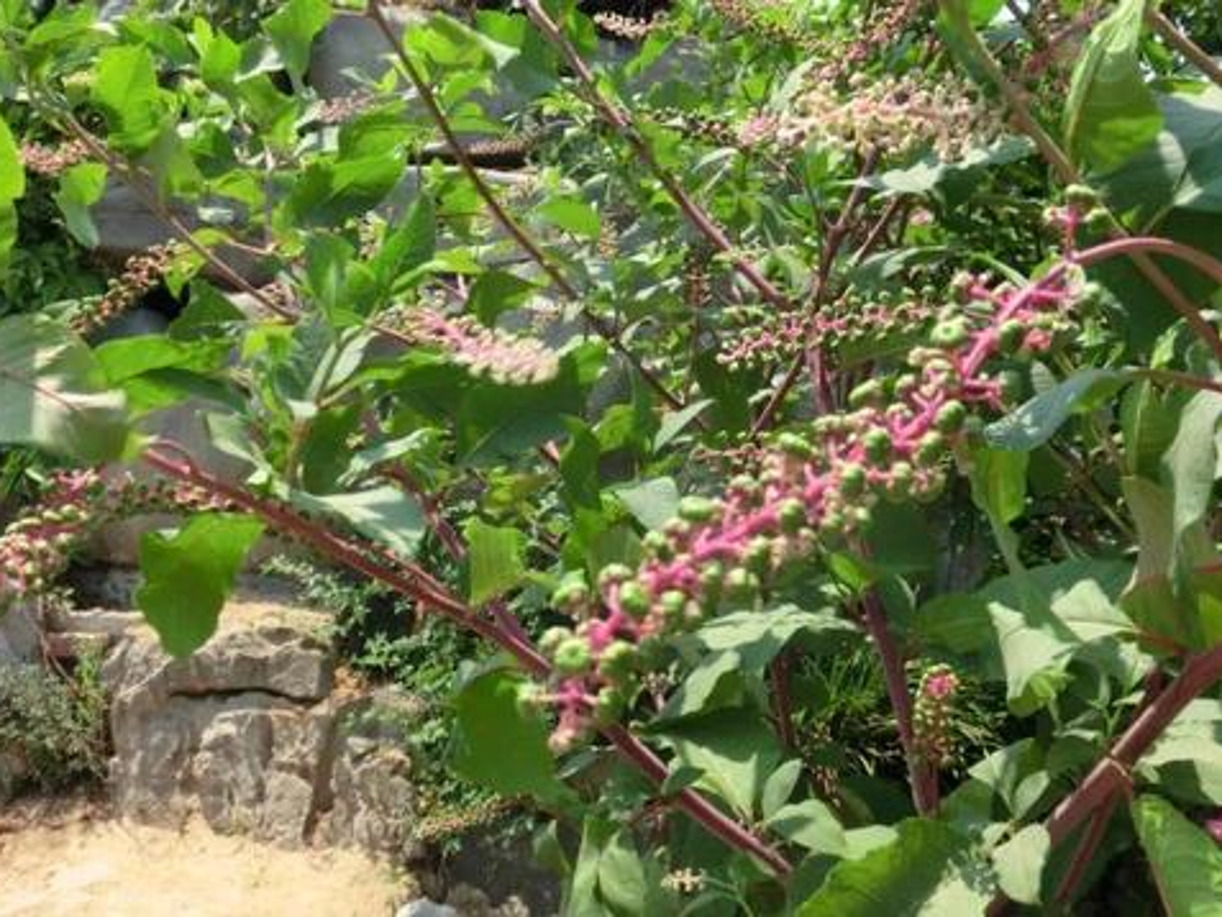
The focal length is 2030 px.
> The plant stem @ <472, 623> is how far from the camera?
Maybe 0.882 metres.
